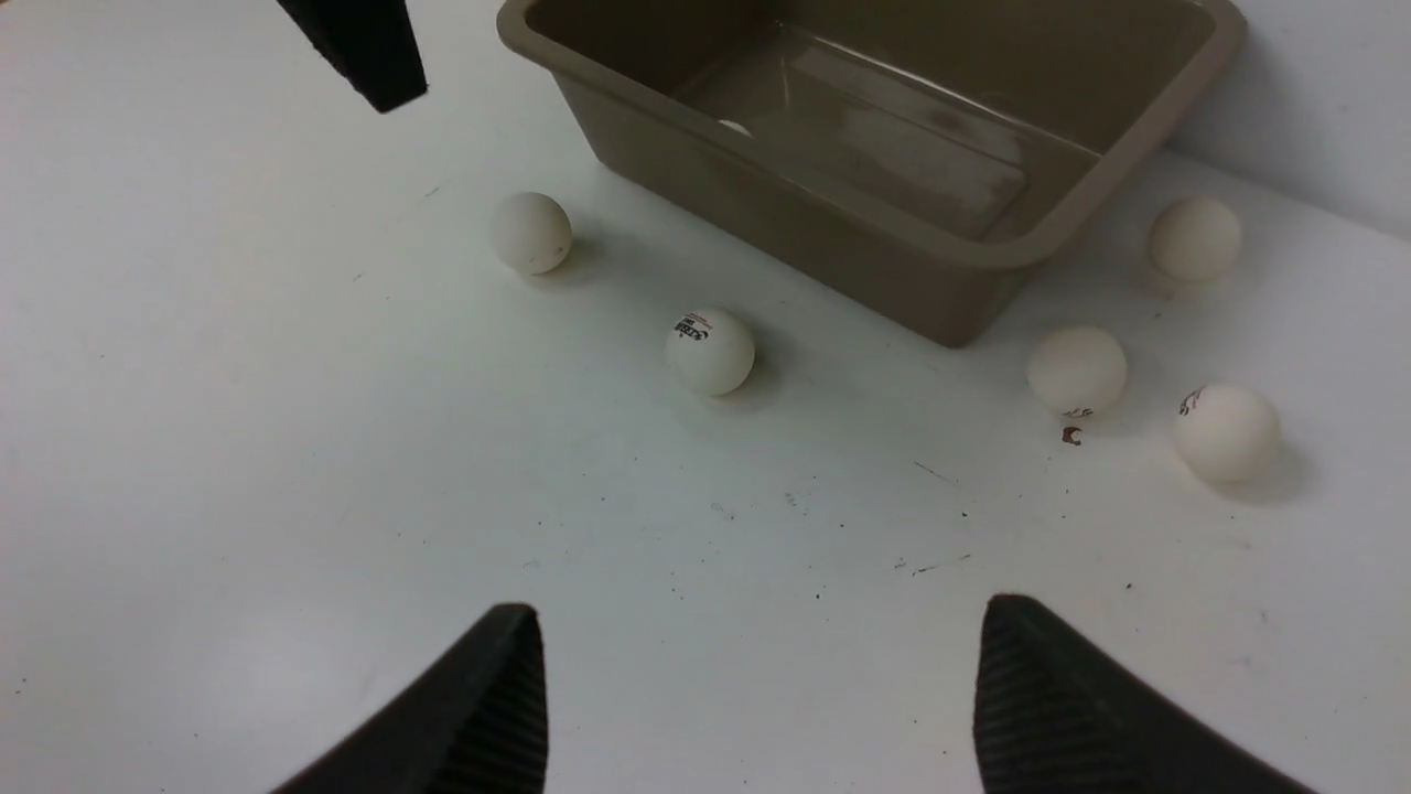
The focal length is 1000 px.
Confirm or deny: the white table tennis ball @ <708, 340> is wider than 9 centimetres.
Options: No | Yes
No
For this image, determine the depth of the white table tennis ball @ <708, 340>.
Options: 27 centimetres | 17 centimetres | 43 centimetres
43 centimetres
